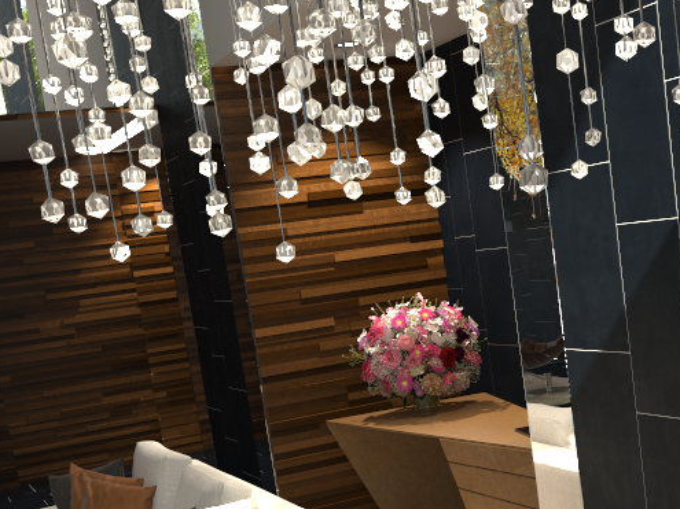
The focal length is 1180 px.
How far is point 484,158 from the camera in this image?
683cm

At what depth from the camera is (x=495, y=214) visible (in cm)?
679

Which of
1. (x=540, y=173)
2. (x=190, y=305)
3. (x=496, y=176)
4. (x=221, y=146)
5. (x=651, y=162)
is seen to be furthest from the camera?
(x=190, y=305)

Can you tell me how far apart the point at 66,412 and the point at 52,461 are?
46cm

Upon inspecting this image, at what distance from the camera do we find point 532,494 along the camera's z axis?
5.08 meters

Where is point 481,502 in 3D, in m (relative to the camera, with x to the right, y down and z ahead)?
(0.67, 1.18, 5.52)

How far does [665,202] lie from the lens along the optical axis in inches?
126

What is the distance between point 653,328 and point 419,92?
1.57m

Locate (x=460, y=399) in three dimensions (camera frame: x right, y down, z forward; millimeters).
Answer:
(704, 850, 6885)

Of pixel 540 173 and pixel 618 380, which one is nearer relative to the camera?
pixel 540 173

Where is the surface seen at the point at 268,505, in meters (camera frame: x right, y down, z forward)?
(-0.26, 0.90, 4.21)

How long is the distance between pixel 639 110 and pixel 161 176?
5612 mm

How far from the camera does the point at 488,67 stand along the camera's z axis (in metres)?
4.02

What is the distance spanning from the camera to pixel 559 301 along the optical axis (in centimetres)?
377

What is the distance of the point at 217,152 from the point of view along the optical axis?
7132 mm

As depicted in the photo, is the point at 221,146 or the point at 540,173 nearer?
the point at 540,173

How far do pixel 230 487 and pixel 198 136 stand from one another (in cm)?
296

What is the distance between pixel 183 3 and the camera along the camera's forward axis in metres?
1.98

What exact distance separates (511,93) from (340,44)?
3.03 meters

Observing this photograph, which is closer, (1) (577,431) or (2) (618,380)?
(2) (618,380)

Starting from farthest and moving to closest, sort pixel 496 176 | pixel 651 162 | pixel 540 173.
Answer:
pixel 651 162 > pixel 496 176 > pixel 540 173

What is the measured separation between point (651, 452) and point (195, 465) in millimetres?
2486

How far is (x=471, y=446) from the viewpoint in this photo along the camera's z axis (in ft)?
18.0
